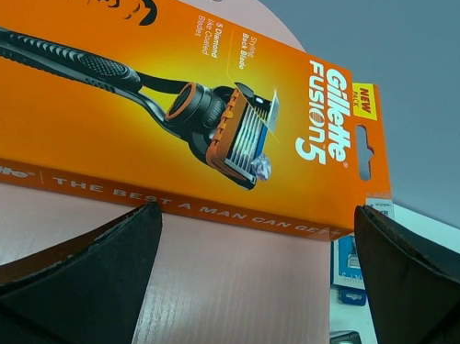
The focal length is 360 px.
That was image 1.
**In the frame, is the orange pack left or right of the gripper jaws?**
Left

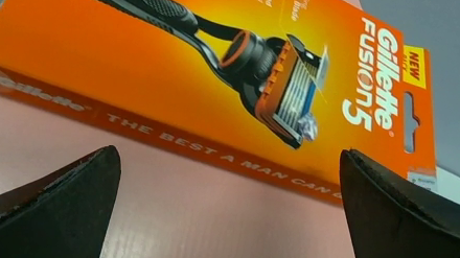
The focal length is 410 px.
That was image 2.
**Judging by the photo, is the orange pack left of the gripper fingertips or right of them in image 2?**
Left

